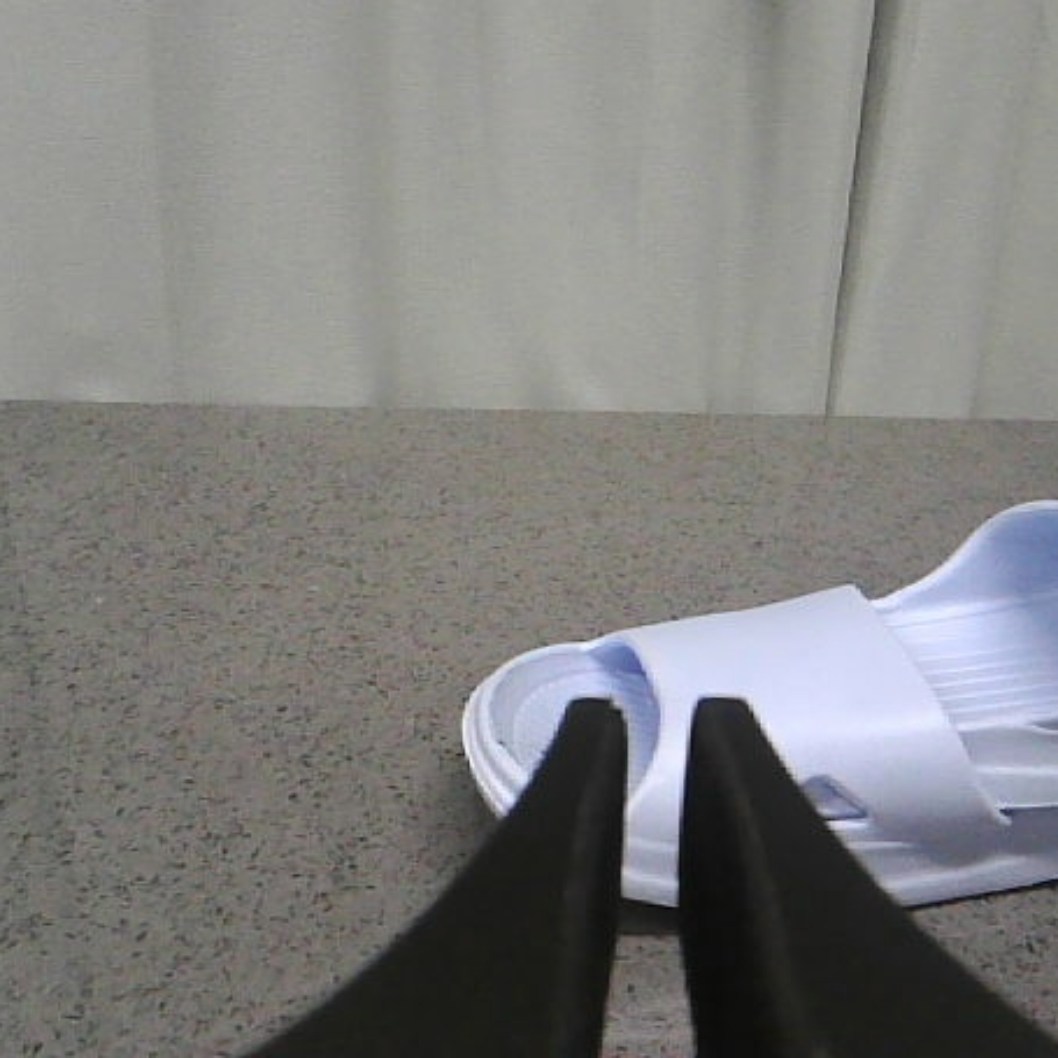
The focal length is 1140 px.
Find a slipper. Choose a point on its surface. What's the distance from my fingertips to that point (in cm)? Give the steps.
Where the fingertips would meet: at (657, 779), depth ≈ 11.6 cm
Slipper: at (1049, 710), depth ≈ 31.8 cm
Forward = object depth − fingertip depth = 31.8 − 11.6 = 20.2 cm
Right of the fingertips ≈ 10.8 cm
Down from the fingertips ≈ 3.8 cm
Distance = √(forward² + right² + down²) = √(20.2² + 10.8² + 3.8²) = 23.2 cm
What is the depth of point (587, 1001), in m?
0.067
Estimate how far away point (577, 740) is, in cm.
10.1
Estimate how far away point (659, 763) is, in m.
0.290
